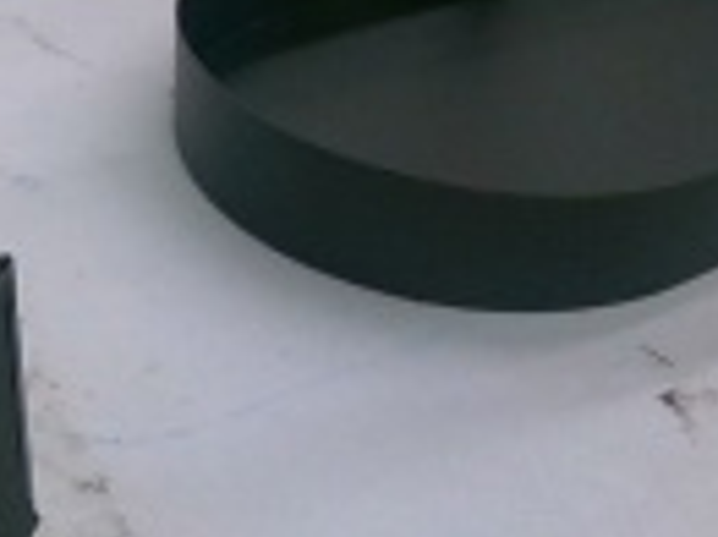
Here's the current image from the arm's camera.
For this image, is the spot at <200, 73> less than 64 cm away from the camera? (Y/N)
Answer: Y
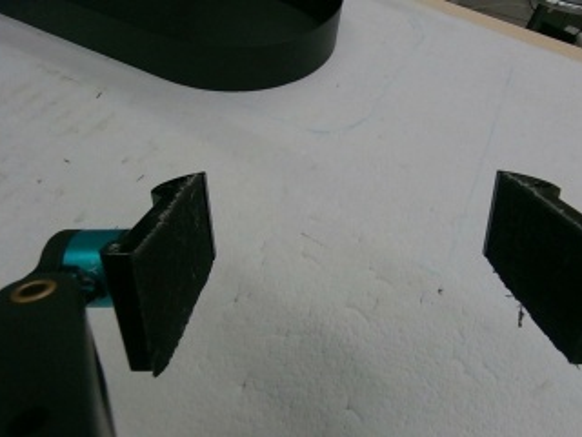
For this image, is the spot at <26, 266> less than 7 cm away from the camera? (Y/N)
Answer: N
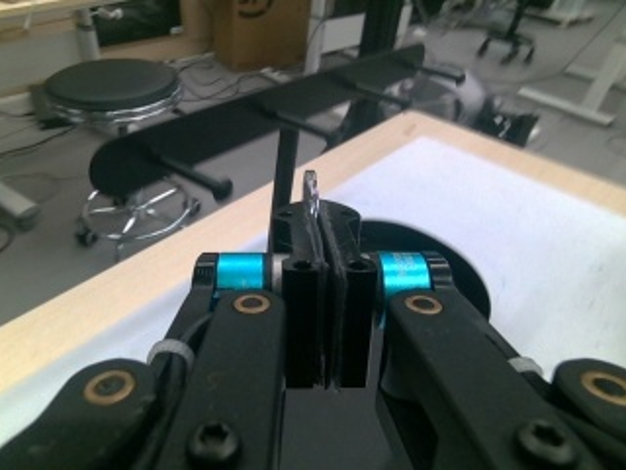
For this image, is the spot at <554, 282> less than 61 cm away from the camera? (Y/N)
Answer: Y
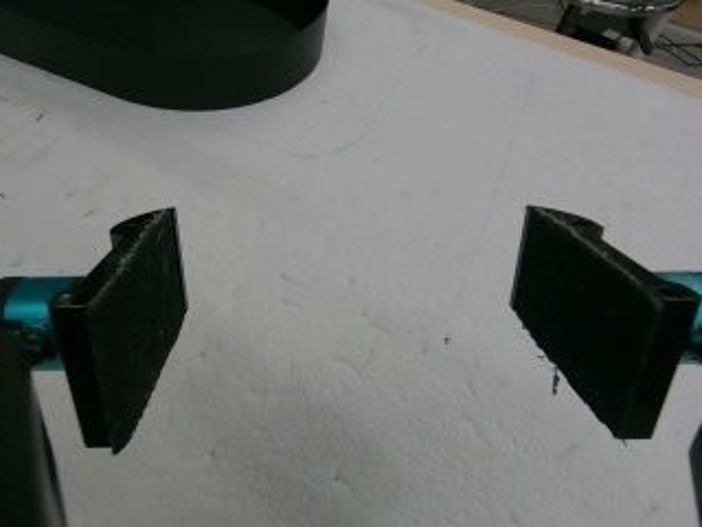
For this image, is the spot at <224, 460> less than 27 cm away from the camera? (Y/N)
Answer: Y
